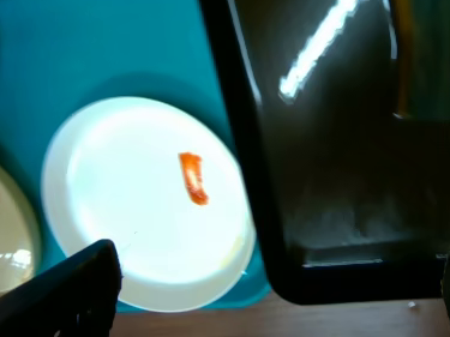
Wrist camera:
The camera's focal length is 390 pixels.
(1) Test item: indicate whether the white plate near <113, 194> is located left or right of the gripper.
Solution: The answer is left.
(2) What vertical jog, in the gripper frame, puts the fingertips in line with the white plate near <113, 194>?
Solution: It's 12.8cm down in the gripper's frame.
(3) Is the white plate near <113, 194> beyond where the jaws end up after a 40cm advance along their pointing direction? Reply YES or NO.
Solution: NO
